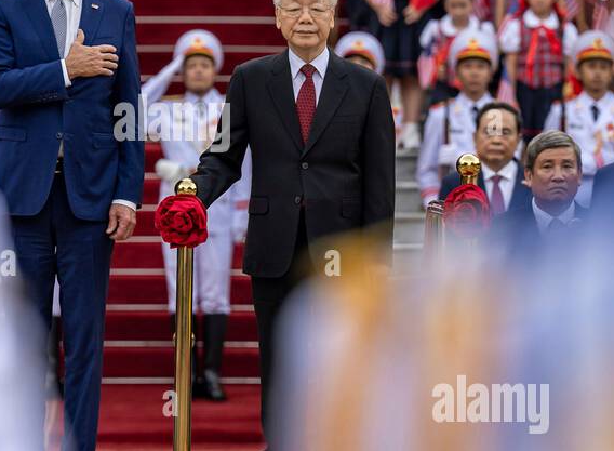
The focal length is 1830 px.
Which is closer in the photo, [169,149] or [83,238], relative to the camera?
[83,238]

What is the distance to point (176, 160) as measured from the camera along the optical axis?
8146 mm

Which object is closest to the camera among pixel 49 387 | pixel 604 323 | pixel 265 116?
pixel 604 323

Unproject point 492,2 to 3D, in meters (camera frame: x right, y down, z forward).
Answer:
(0.96, -1.16, 9.58)

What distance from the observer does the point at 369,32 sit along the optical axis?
31.8 ft

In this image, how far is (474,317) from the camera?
14.7 ft

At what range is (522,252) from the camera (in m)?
4.57

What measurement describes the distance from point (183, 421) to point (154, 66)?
17.5 ft

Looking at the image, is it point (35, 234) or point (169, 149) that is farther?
point (169, 149)

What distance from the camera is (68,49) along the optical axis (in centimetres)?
497

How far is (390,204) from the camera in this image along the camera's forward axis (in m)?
5.11

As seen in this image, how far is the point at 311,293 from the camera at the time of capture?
5.06 meters

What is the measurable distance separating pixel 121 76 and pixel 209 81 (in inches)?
112

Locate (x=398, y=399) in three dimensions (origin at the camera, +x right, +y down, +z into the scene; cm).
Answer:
(22, 42, 446)

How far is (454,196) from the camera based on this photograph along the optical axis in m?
5.02

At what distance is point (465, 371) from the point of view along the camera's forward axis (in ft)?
14.4

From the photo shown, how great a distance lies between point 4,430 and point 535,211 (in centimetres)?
169

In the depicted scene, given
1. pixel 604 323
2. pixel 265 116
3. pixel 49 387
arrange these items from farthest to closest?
1. pixel 49 387
2. pixel 265 116
3. pixel 604 323

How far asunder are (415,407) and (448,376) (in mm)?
107

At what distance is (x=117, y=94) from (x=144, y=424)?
8.71 feet

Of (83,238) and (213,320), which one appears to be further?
(213,320)

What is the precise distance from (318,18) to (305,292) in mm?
754

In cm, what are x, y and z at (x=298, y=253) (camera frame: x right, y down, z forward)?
(-2, 8, 511)
